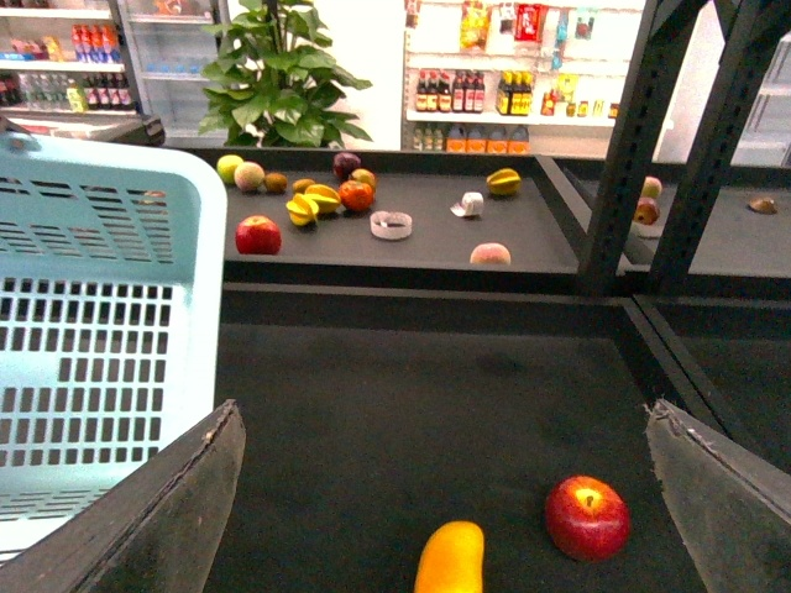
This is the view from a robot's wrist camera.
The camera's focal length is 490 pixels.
What depth does the camera see the red apple at (586, 515) at in centimetres?

about 48.5cm

narrower than 10cm, the red apple at (586, 515)? True or false?

true

